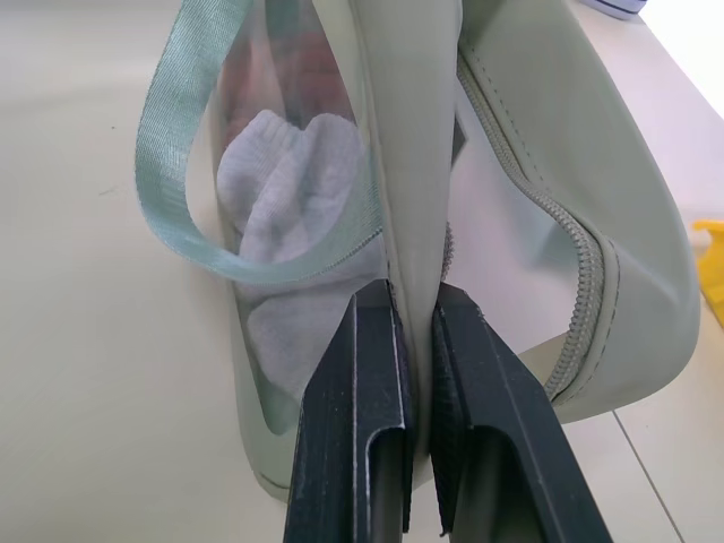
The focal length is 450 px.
Query: From this vantage point, how far off is the surface at (x=406, y=190)?
Result: The camera is 0.077m from the surface at (x=406, y=190).
Query: Check whether the distance from the camera to the surface at (x=636, y=165) is below 0.06m.
Result: no
Query: I'd like the distance from the camera to the surface at (x=651, y=195).
Result: About 0.106m.
Query: Compute the depth of the surface at (x=250, y=160) in camera coordinates.
Result: It's about 0.207m away.
Query: what is distance between the surface at (x=406, y=190) and the surface at (x=503, y=359)
Result: It comes to 0.032m.
Query: Determine whether the surface at (x=225, y=148) or the surface at (x=388, y=192) is closer to the camera.
Result: The surface at (x=388, y=192) is nearer the lens.
Query: Please report the distance between the lens and the surface at (x=503, y=359).
Result: Maybe 0.066m.
